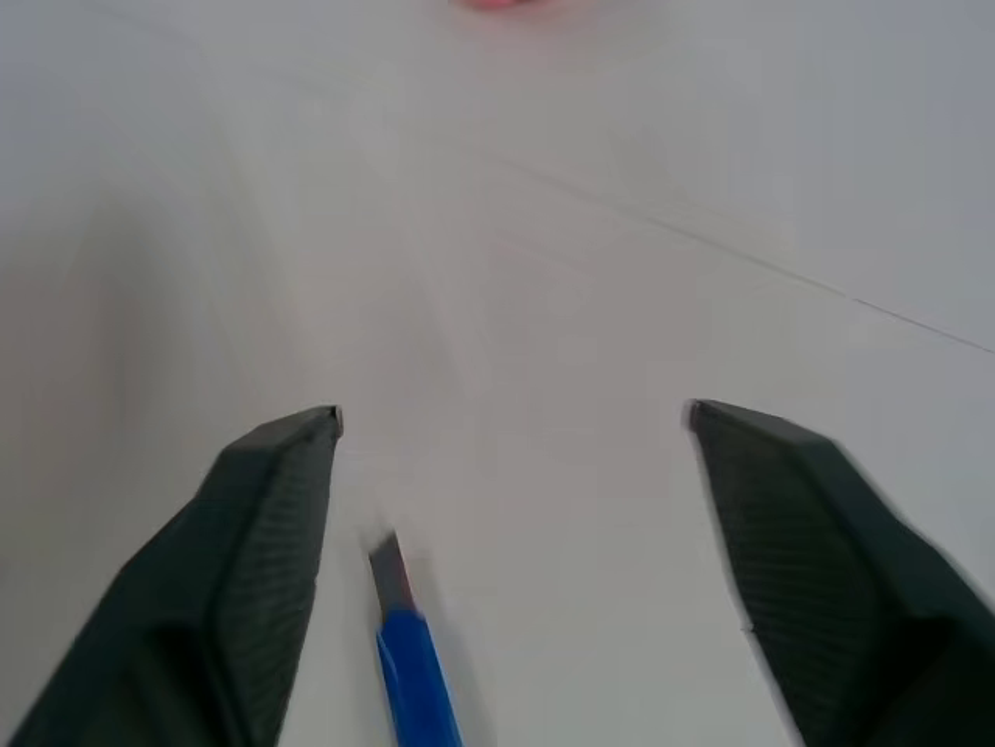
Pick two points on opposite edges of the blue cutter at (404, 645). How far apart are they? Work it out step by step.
Physical span ≈ 1.2 cm
Opposite edges: (378, 653), (432, 638)
Span in the image = √((432 − 378)² + (653 − 638)²) = 56 px
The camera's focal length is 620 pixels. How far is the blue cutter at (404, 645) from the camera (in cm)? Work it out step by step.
Distance = focal length × physical span / span in the image = 620 × 1.2 / 56 = 13.3 cm
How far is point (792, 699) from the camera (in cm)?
7.2
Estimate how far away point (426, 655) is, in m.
0.135
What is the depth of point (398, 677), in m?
0.132
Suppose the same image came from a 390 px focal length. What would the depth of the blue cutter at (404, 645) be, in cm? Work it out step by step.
Distance = focal length × physical span / span in the image = 390 × 1.2 / 56 = 8.4 cm
